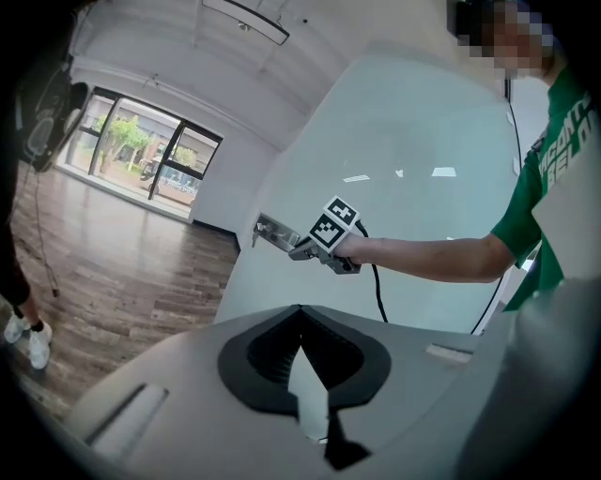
> How much deeper does the surface at (241, 216) sit in the image than the surface at (325, 216) in m?
roughly 2.51 meters
> How much deeper does the surface at (236, 249) sit in the image than the surface at (309, 253) in m?
roughly 2.11 meters
> Camera-to-surface at (190, 134) range in m?
roughly 1.93 meters
> Find the depth of the surface at (238, 192). [m]
roughly 2.57 meters
> I want to know how far the surface at (191, 183) is from the camera. [m]
roughly 2.28 meters
> Measure how far the surface at (309, 253) and the surface at (325, 216) are from each other. [m]
roughly 0.11 meters
> How far is the surface at (236, 249) away from the surface at (191, 183) in m?
roughly 1.63 meters
